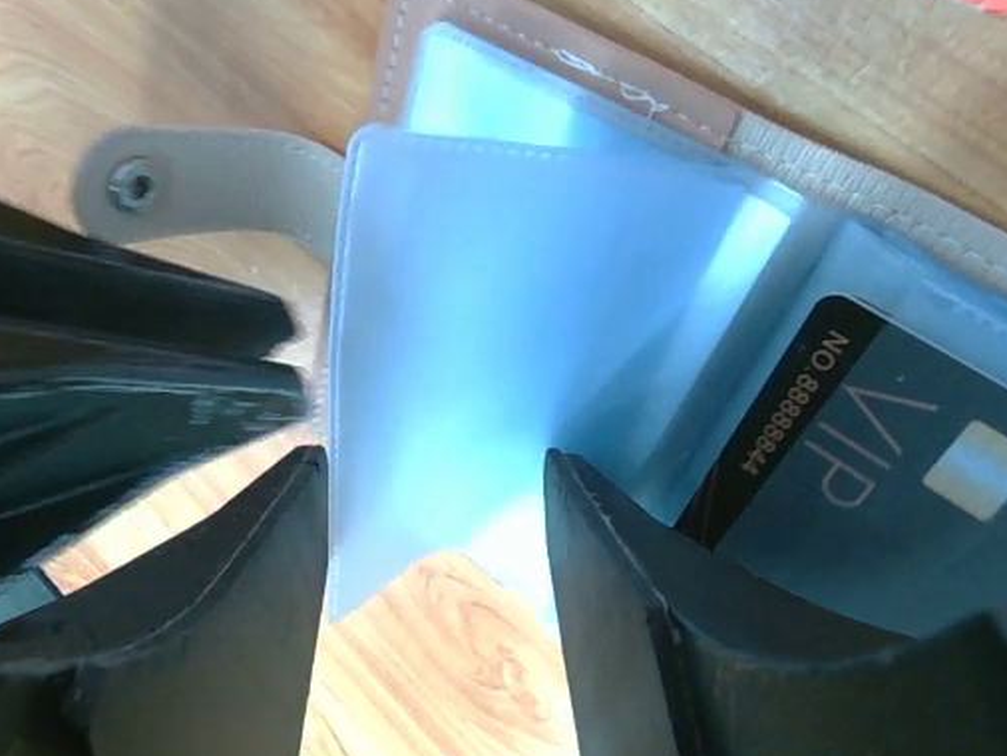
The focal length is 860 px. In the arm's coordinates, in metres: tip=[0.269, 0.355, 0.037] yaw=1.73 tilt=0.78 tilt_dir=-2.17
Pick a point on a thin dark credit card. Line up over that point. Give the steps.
Thin dark credit card: at (910, 496)
Going straight down, the gripper lands at: (417, 463)
Error right in the image ≈ 0.074 m
Error up in the image ≈ 0.015 m, ignoring height (the point only appears below the landing spot because of the viewpoint)
Image right, in the arm's axes = (cos(yaw), sin(yaw)) = (cos(1.73), sin(1.73)) = (-0.159, 0.987)
Image up, in the arm's axes = (-sin(yaw), cos(yaw)) = (-0.987, -0.159)
Move = error right × image right + error up × image up = 0.074 × (-0.159, 0.987) + 0.015 × (-0.987, -0.159) = (-0.027, 0.071) m
Target = tip + move = (0.269, 0.355) + (-0.027, 0.071) = (0.242, 0.426) m
Distance to move = √((-0.027)² + 0.071²) = 0.076 m
Lined up before the move (within 0.02 m)? 0.076 ≥ 0.02, so no
